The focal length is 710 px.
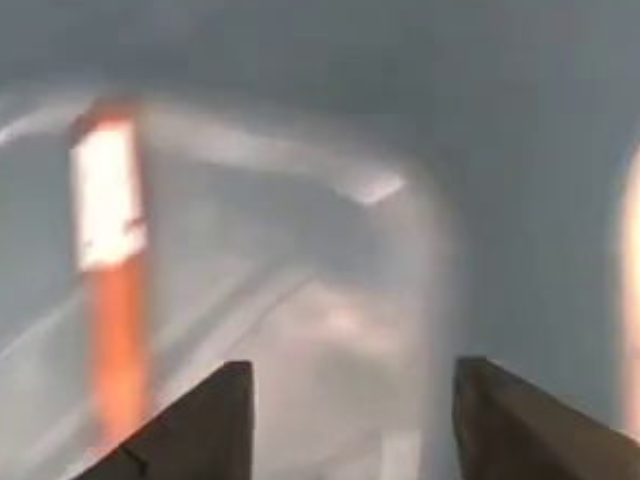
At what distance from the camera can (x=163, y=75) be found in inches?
8.01

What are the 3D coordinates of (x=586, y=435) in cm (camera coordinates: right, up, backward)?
(3.0, -2.2, -7.9)

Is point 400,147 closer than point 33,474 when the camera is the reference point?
No

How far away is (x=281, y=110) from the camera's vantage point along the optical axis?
0.677ft

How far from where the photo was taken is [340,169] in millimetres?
215

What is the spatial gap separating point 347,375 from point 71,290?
0.08 metres

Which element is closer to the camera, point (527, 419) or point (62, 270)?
point (527, 419)

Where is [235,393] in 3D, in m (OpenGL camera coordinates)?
(-0.011, -0.020, -0.090)

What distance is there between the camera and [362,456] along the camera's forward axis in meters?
0.18

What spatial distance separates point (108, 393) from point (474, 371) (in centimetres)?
11.4

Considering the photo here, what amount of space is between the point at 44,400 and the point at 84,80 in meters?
0.09

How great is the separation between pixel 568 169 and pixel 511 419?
8.7 cm

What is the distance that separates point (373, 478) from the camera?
18.1cm

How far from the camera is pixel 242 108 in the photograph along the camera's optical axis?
20.9cm

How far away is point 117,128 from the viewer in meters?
0.21

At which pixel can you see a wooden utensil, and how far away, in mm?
(112, 286), 194 mm

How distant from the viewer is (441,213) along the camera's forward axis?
0.664ft
